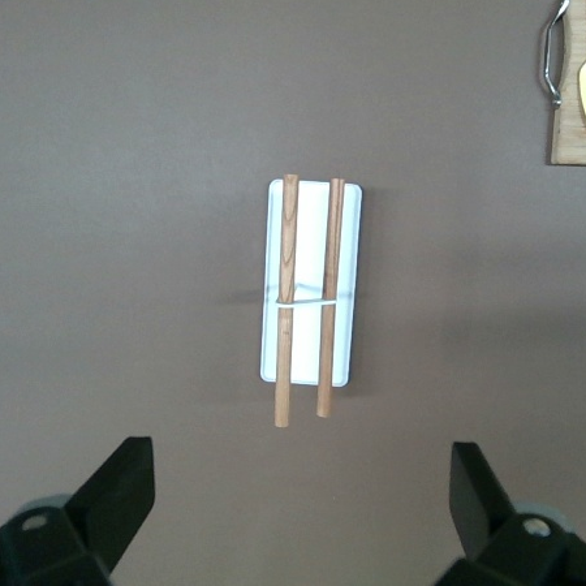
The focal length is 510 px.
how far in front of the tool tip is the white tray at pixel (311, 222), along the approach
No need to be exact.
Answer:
It's 41 centimetres.
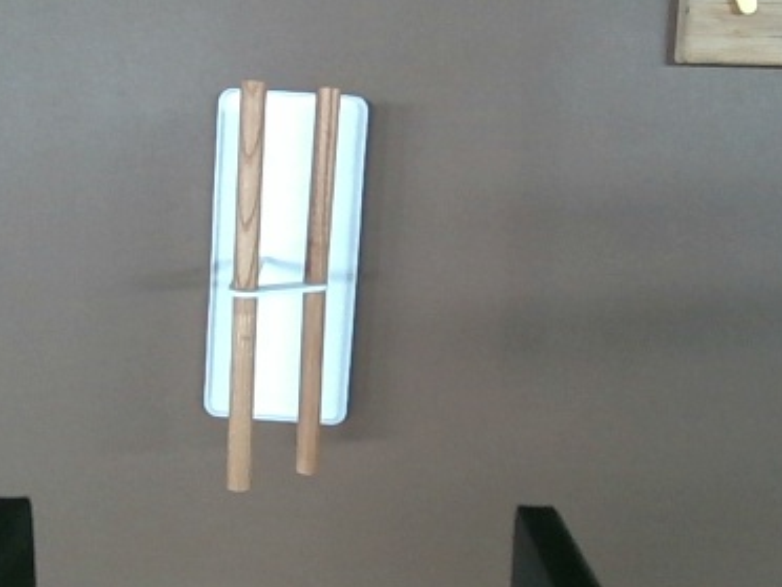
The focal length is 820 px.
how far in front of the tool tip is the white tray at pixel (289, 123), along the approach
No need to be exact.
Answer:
It's 40 centimetres.
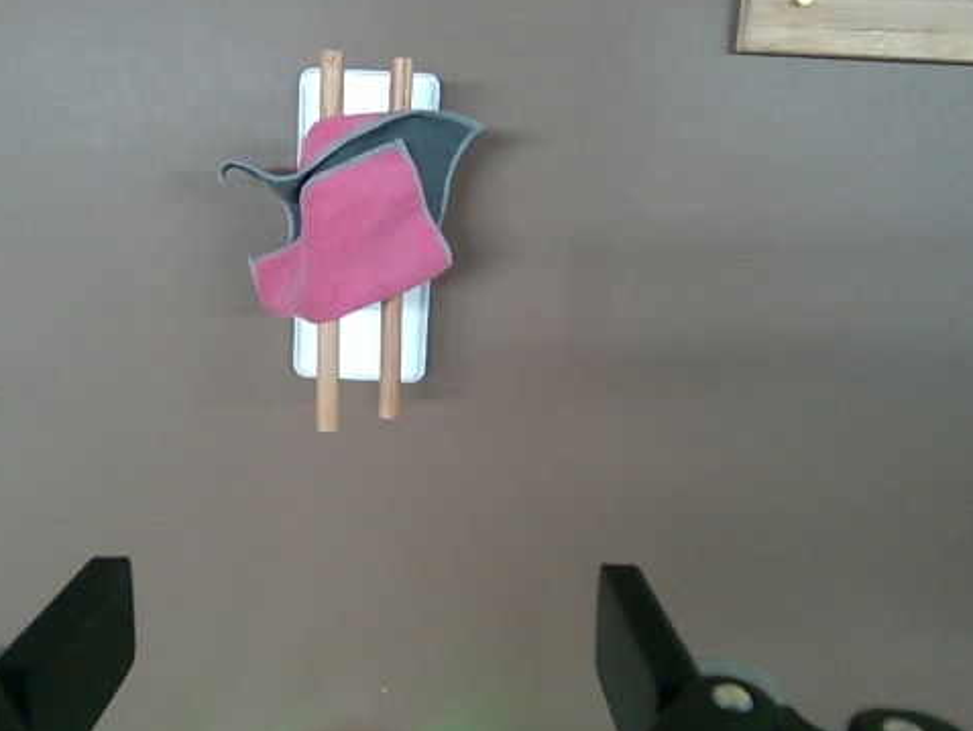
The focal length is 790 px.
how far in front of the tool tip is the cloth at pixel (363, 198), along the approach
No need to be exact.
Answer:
It's 34 centimetres.
